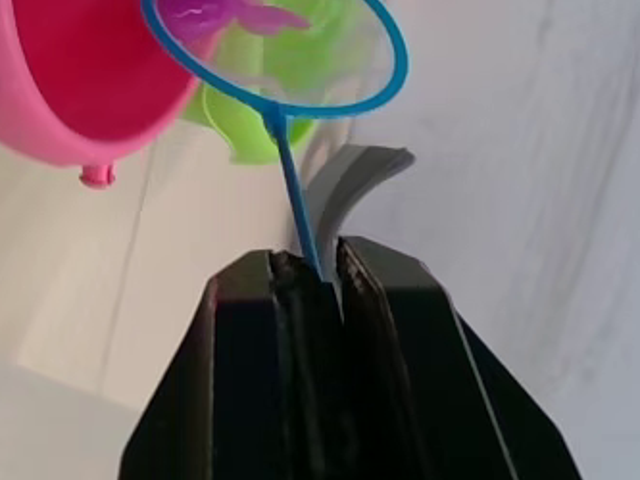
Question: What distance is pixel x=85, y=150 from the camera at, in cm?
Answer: I'd estimate 19.2cm.

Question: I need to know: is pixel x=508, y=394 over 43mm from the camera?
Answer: yep

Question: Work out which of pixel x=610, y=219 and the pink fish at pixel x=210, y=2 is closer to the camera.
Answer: The pink fish at pixel x=210, y=2 is nearer the lens.

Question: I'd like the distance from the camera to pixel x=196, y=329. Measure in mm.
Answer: Depth: 73mm.

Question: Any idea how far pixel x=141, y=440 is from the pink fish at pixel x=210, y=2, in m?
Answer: 0.161m

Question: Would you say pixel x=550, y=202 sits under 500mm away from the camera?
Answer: nope

